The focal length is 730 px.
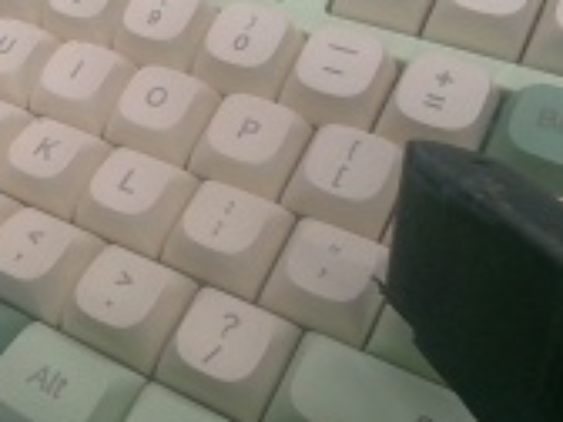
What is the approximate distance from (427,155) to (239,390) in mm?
43

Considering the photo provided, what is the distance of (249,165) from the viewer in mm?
130

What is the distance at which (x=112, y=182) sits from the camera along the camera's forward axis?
0.418ft

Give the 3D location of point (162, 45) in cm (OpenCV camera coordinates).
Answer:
(-2.4, -3.3, 14.3)

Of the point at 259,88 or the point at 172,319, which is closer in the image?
the point at 172,319

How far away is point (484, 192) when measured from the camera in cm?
8.6

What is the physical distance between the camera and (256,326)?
11.4 centimetres

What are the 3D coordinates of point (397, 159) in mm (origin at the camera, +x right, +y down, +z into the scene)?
(19, -9, 129)

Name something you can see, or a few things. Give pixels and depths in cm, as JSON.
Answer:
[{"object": "keyboard", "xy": [222, 132], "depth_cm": 13.3}]

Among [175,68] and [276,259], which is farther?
[175,68]

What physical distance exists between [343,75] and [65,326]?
6.6 cm

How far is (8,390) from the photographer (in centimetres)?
10.7

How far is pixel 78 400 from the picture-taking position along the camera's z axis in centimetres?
10.7

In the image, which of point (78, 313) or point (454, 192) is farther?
point (78, 313)

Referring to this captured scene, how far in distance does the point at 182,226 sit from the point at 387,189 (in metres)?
0.034

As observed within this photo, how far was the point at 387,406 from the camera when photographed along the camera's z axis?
10.8cm

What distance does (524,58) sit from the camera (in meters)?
0.145
